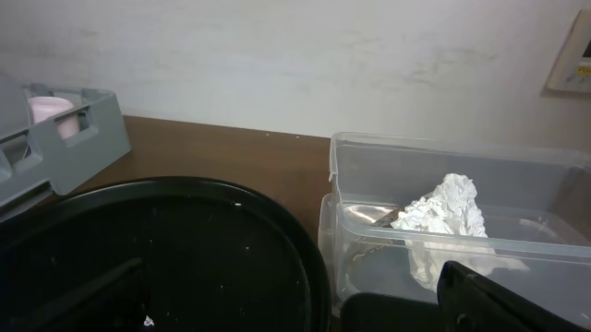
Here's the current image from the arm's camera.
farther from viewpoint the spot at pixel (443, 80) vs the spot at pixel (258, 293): The spot at pixel (443, 80)
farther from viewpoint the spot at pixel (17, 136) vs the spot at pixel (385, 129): The spot at pixel (385, 129)
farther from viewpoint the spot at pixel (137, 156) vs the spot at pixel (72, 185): The spot at pixel (137, 156)
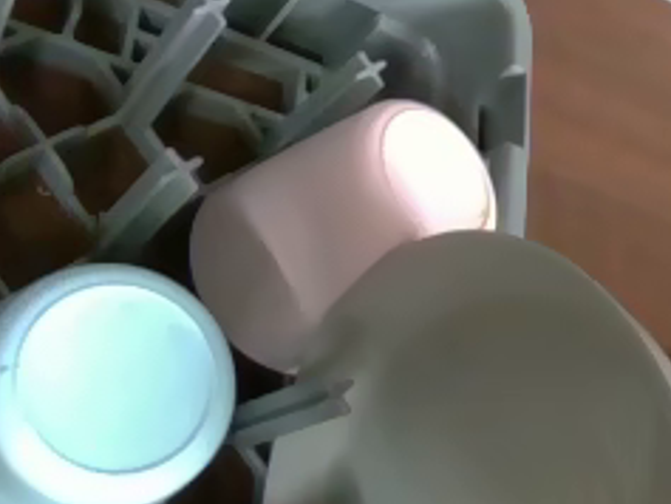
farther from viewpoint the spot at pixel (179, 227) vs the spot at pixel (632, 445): The spot at pixel (179, 227)
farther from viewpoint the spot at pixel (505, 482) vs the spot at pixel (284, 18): The spot at pixel (284, 18)
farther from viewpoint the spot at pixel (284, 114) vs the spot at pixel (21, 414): The spot at pixel (284, 114)
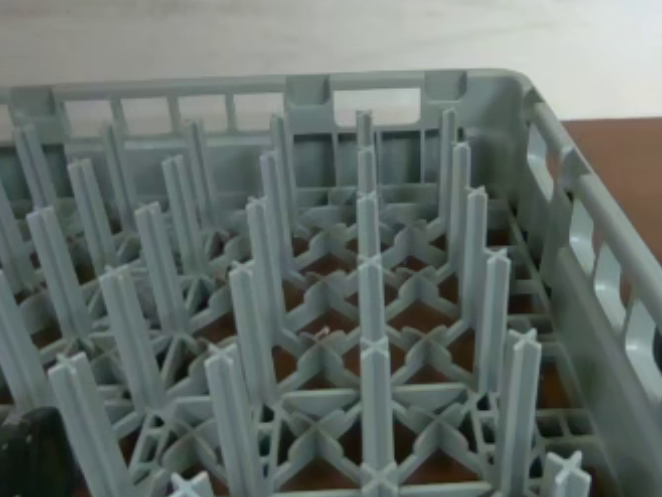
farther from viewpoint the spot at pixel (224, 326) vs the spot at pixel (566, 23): The spot at pixel (566, 23)
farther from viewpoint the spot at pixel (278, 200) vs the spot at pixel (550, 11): The spot at pixel (550, 11)
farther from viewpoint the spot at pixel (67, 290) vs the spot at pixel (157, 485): The spot at pixel (67, 290)
